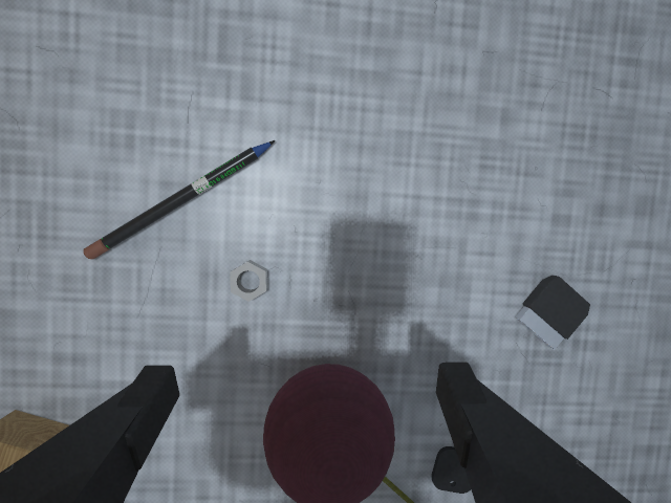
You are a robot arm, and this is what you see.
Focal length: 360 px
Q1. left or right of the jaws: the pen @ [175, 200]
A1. left

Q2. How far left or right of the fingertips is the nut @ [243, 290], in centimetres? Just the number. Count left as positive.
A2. 4.2

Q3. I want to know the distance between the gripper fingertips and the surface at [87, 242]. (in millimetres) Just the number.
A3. 160

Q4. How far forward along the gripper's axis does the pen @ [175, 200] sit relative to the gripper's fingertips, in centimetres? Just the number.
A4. 10.1

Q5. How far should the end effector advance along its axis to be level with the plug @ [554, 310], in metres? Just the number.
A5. 0.100

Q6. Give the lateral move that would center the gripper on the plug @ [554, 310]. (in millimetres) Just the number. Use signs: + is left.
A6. -141

